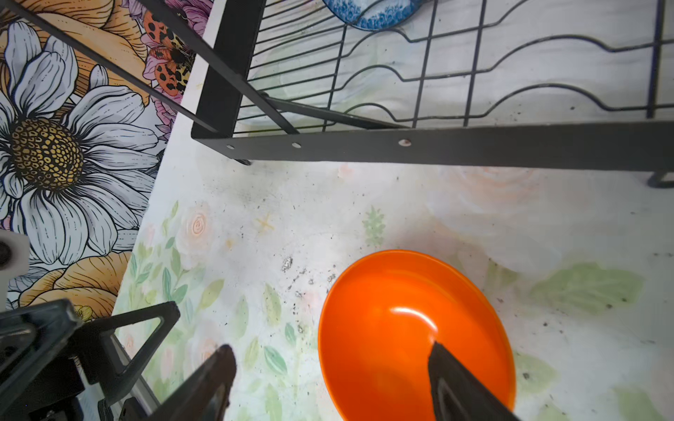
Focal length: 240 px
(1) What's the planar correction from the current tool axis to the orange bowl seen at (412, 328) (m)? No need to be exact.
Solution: 0.06 m to the right, then 0.06 m down
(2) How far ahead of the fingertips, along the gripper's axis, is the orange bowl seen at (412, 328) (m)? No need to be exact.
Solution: about 0.07 m
